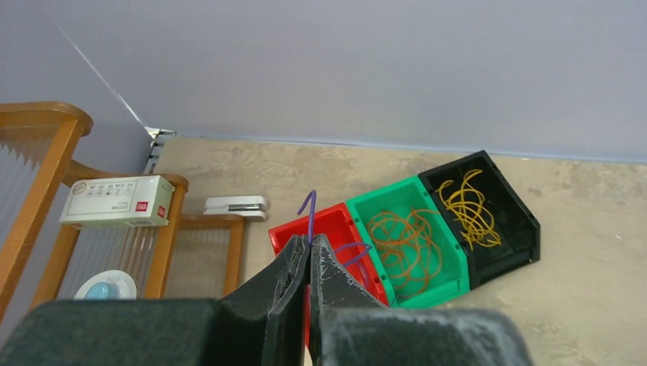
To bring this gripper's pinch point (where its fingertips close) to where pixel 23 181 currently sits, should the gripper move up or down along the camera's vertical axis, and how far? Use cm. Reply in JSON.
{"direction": "up", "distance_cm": 3.0}

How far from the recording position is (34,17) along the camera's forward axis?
17.07 inches

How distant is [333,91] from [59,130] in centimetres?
35.2

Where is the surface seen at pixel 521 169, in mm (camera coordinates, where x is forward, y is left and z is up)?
(592, -351, 30)

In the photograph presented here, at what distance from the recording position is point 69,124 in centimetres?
30.1

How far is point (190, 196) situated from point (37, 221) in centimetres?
33.6

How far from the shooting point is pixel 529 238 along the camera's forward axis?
0.478m

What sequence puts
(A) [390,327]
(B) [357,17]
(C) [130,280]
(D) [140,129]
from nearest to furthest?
1. (A) [390,327]
2. (C) [130,280]
3. (B) [357,17]
4. (D) [140,129]

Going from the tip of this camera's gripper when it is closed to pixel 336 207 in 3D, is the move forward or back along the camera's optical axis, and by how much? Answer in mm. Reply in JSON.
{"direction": "forward", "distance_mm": 340}

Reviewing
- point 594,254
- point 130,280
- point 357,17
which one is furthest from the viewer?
point 594,254

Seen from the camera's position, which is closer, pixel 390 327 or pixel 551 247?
pixel 390 327

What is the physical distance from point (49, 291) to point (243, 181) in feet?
1.032

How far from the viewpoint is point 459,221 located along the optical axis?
519mm

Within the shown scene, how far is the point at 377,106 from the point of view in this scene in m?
0.541

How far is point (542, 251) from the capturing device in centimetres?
52.1

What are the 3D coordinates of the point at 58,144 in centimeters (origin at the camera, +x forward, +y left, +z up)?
(29.3, 24.4, 3.8)

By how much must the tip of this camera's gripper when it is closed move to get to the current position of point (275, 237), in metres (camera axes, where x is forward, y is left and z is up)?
(0.321, 0.067, -0.048)

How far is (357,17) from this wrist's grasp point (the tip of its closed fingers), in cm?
34.9

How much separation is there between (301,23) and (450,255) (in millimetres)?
374

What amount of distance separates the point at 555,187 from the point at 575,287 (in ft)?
0.566

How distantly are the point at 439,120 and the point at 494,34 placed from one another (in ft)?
0.561

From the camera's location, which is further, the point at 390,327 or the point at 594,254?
the point at 594,254

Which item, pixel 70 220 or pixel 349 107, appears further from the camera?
pixel 349 107

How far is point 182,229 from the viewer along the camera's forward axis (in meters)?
0.563

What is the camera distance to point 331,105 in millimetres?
553

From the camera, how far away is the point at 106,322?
0.031 m

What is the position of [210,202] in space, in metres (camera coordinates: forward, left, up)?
(0.558, 0.200, -0.028)
